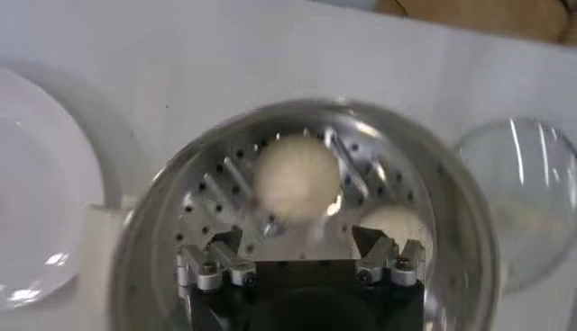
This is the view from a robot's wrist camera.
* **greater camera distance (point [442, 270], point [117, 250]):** point [442, 270]
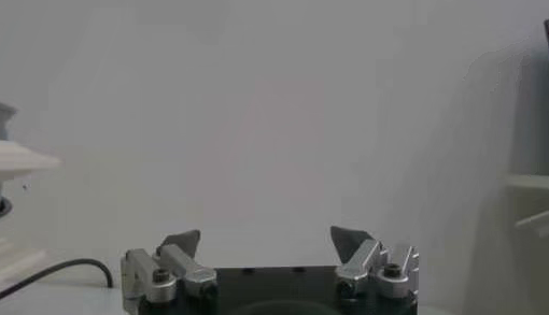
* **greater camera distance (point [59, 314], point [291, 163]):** point [291, 163]
